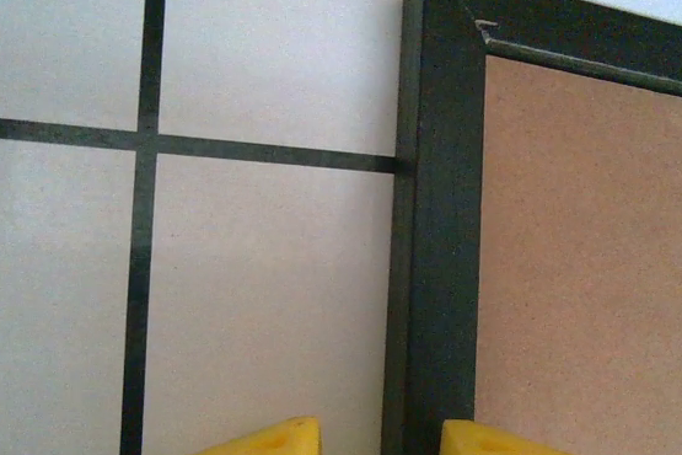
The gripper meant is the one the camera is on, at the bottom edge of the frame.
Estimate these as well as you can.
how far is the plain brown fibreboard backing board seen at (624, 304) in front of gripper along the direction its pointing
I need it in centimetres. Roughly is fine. 4 cm
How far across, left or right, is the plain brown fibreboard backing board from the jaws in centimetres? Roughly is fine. Right: 6 cm
